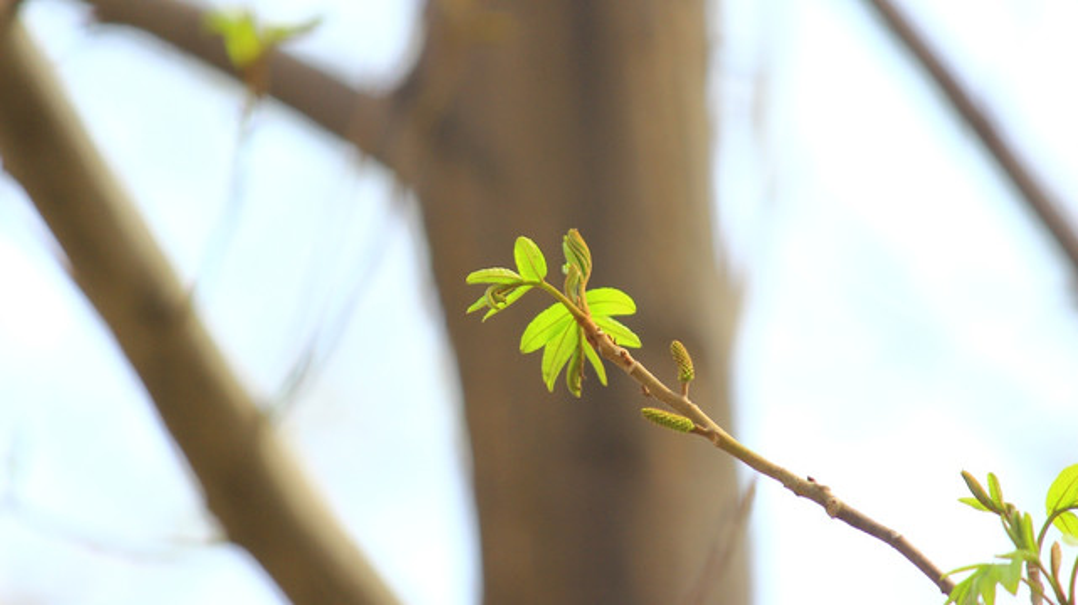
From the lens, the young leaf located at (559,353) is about 53.7 cm away.
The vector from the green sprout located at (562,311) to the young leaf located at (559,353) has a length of 1.6 cm.
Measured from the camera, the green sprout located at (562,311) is 53.0 cm away.
